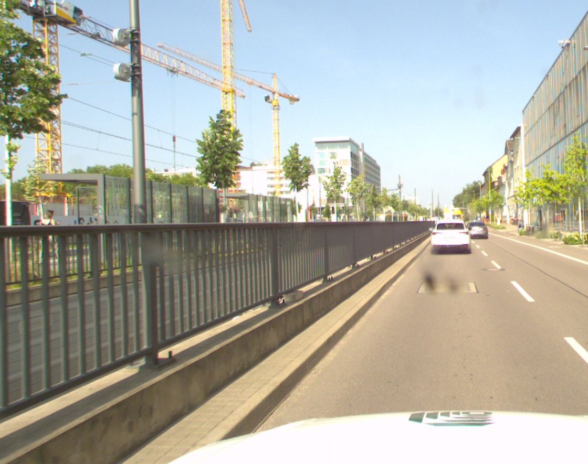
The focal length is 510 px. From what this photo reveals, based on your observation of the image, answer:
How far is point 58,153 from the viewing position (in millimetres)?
71342

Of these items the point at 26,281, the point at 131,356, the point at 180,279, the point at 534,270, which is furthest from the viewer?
the point at 534,270

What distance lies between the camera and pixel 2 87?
42.1ft

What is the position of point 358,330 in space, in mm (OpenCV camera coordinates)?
(911, 1341, 7062)

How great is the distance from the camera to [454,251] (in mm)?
23295

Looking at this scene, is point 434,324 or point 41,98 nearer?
point 434,324

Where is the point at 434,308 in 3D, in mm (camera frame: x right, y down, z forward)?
(2426, 1312, 8539)

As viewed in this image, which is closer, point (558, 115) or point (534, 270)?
point (534, 270)

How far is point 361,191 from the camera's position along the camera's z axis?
50661mm

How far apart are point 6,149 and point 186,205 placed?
950 cm

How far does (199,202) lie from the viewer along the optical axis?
2328cm

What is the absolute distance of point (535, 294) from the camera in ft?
30.2

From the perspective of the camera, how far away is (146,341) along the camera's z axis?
4.02 meters

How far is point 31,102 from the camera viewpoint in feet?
39.8

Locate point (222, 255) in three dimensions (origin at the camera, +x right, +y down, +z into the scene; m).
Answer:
(-0.59, 0.21, 5.13)

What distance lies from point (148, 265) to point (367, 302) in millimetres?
5398

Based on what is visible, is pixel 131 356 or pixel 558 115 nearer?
pixel 131 356

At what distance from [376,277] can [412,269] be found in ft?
11.3

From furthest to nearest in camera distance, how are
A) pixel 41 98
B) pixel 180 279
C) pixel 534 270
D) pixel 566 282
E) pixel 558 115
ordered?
pixel 558 115 → pixel 534 270 → pixel 41 98 → pixel 566 282 → pixel 180 279

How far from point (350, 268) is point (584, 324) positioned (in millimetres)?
5026

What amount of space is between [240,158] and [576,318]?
16490mm

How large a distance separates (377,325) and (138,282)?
414 cm

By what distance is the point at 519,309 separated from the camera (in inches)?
309
